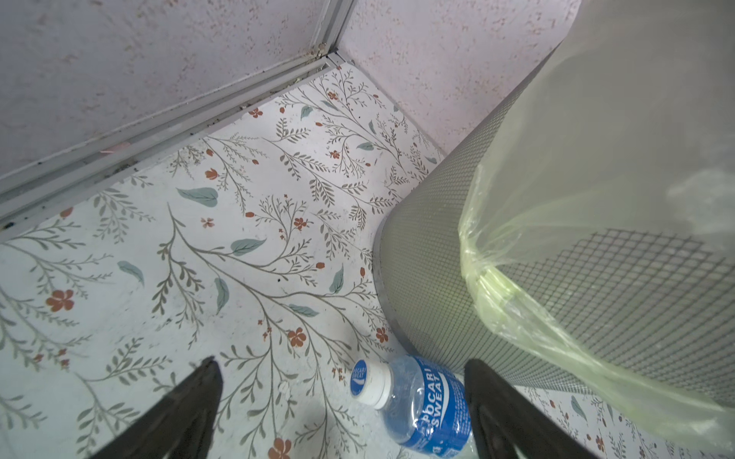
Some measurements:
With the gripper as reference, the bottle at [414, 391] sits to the right.
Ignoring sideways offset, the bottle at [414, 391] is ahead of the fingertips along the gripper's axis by 5.9 centimetres.
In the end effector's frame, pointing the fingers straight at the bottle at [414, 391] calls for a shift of 4.9 centimetres to the right and 10.4 centimetres down.
